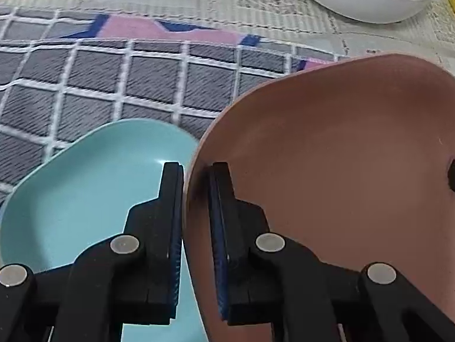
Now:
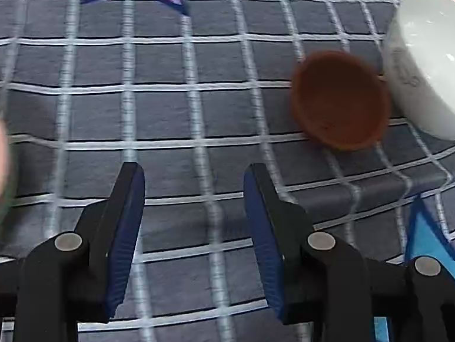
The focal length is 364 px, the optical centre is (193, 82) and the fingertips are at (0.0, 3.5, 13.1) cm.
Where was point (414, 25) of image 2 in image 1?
out of view
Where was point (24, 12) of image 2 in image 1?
[237, 87]
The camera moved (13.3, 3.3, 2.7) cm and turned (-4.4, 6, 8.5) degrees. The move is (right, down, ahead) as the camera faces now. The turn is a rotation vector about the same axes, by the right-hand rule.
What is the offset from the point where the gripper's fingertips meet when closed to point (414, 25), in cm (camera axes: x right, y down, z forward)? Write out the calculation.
In image 1: out of view, so can't triangulate
Depth by eye ≈ 25.3 cm
Right of the camera ≈ 17.9 cm
Down from the camera ≈ -4.6 cm
Offset = (right, down, depth) - fingertips = (17.9, -4.6, 25.3) - (0.0, 3.5, 13.1) = (17.9, -8.1, 12.2) cm
Between the fingers? no
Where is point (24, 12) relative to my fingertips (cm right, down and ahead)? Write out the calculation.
In image 1: (237, 87)
Lens distortion: too large to triangulate
Depth by eye ≈ 25.0 cm
Right of the camera ≈ -12.8 cm
Down from the camera ≈ -5.2 cm
Offset = (right, down, depth) - fingertips = (-12.8, -5.2, 25.0) - (0.0, 3.5, 13.1) = (-12.8, -8.7, 11.9) cm
Between the fingers? no
